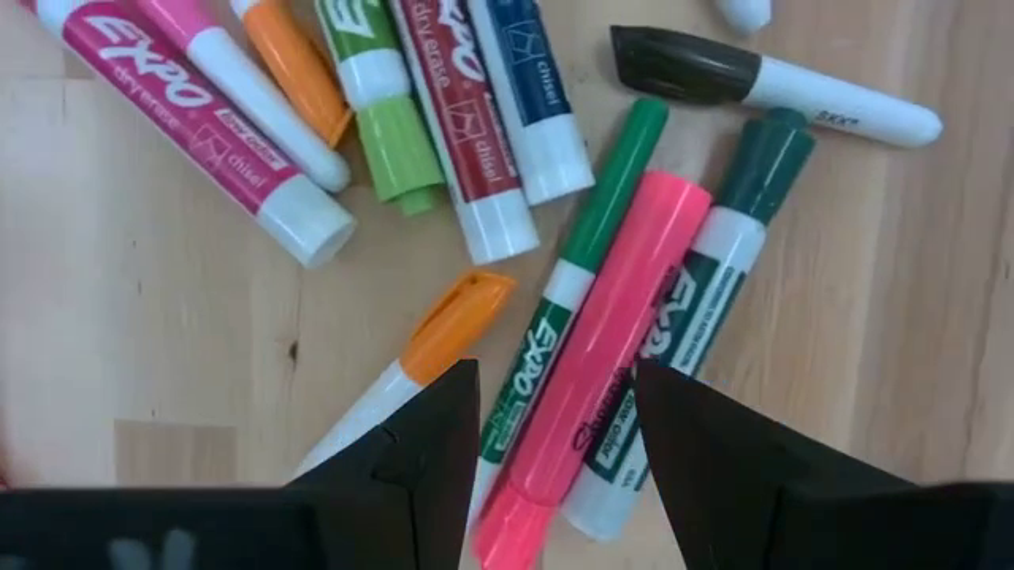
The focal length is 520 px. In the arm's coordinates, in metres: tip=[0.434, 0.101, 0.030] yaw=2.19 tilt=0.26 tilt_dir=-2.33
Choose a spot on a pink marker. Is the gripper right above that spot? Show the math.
Pink marker: at (590, 363)
Where the gripper would land: (551, 346)
Offset right in the image ≈ 0.010 m
Offset up in the image ≈ -0.005 m
Image right, in the arm's axes = (cos(yaw), sin(yaw)) = (cos(2.19), sin(2.19)) = (-0.580, 0.814)
Image up, in the arm's axes = (-sin(yaw), cos(yaw)) = (-0.814, -0.580)
Move = offset right × image right + offset up × image up = 0.010 × (-0.580, 0.814) + (-0.005) × (-0.814, -0.580) = (-0.002, 0.011) m
Goal = tip + move = (0.434, 0.101) + (-0.002, 0.011) = (0.432, 0.112) m
Length of the move = √((-0.002)² + 0.011²) = 0.011 m
Lined up (within 0.02 m)? 0.011 < 0.02, so yes
